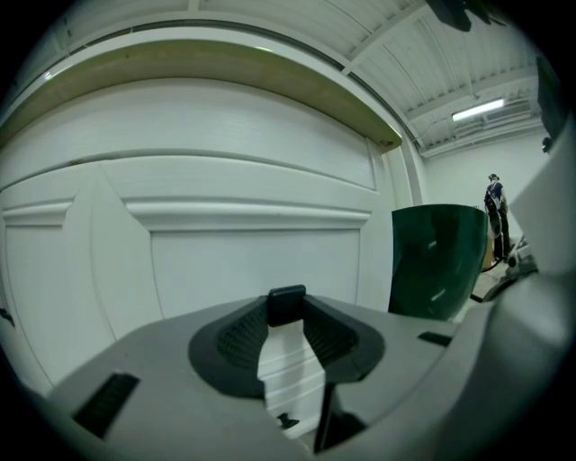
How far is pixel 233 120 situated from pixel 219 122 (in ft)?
0.047

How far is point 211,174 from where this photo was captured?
100mm

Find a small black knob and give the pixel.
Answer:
(287,421)

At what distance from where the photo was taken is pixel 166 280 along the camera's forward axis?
0.087 meters

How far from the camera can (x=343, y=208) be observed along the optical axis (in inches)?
5.78

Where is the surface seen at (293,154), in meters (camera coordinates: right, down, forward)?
(0.006, -0.076, 0.125)

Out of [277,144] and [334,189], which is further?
[334,189]

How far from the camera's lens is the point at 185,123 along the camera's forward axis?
0.295 ft

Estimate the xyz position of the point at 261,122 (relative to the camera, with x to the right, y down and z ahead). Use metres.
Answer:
(-0.026, -0.110, 0.114)

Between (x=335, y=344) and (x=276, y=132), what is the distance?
0.169 meters

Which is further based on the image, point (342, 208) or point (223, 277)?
point (342, 208)

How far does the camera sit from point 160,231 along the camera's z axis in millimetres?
88

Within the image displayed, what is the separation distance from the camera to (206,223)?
0.332ft

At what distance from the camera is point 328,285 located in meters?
0.138

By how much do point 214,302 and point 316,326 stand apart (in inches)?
3.34

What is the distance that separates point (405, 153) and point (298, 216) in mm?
3267

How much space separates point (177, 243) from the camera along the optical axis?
0.311ft

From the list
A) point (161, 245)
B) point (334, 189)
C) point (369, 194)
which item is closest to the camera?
point (161, 245)
